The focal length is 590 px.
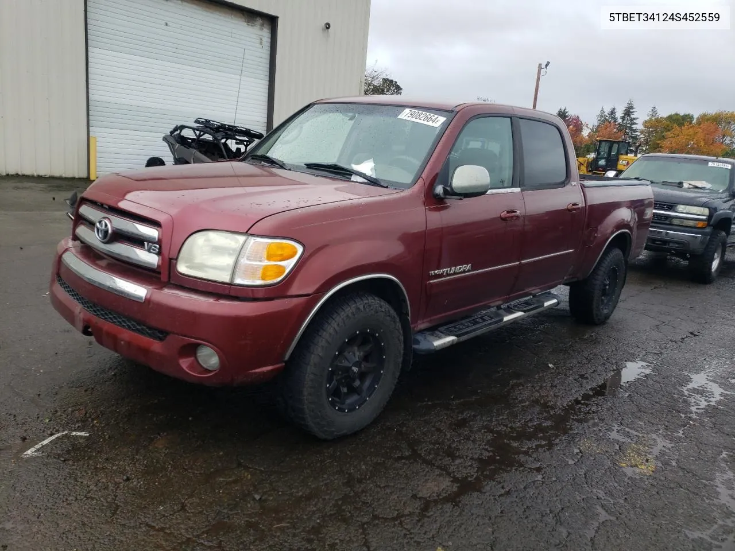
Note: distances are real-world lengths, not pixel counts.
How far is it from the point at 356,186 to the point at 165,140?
7786mm

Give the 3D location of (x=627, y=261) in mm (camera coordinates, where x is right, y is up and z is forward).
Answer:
(2630, 142, 5949)

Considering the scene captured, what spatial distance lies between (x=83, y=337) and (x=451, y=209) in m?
2.78

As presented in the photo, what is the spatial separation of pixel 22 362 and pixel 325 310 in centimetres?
223

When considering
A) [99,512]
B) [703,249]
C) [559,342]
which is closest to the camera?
[99,512]

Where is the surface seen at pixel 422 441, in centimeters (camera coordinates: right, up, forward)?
(31, -93, 330)

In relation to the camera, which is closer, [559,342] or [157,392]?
[157,392]

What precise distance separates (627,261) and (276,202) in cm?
436

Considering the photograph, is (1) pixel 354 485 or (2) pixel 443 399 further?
(2) pixel 443 399

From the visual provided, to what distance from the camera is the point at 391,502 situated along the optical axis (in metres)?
2.72

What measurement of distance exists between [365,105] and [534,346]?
255 cm

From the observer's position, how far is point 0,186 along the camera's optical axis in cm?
1026

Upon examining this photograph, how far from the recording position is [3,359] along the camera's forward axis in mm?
3811

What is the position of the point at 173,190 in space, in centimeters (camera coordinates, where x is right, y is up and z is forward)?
(-98, 43, 298)

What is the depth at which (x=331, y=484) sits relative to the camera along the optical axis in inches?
111

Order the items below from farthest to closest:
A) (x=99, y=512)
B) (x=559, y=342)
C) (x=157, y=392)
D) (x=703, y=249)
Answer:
(x=703, y=249) > (x=559, y=342) > (x=157, y=392) > (x=99, y=512)

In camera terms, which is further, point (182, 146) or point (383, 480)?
point (182, 146)

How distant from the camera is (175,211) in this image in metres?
2.75

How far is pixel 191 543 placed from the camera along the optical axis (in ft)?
7.65

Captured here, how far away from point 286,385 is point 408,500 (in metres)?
0.80

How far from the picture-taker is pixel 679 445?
355 cm

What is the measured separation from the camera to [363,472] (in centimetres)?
294

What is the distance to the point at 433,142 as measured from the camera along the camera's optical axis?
366 cm
